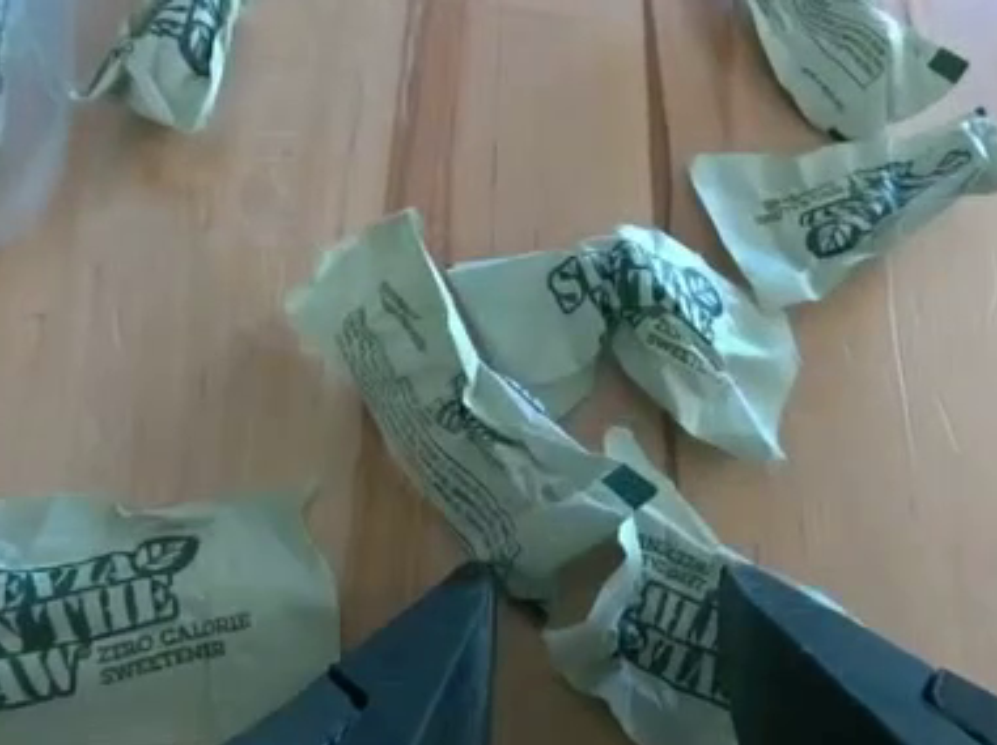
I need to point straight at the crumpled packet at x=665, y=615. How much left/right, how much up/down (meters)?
Correction is 0.005 meters right and 0.000 meters down.
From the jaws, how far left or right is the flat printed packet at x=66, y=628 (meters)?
My estimate is 0.066 meters left.
